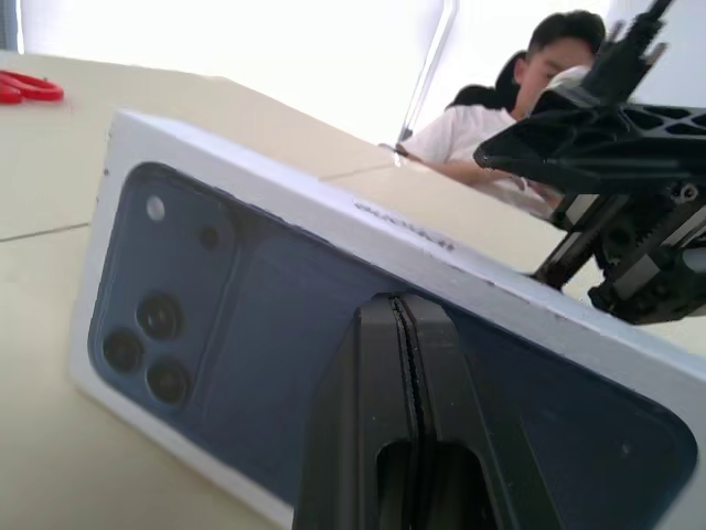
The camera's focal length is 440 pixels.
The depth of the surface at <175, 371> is 12.7 centimetres.
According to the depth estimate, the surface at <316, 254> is 10.9 centimetres from the camera.
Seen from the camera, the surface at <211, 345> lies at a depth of 12.2 centimetres.
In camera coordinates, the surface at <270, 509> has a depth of 12.5 centimetres.
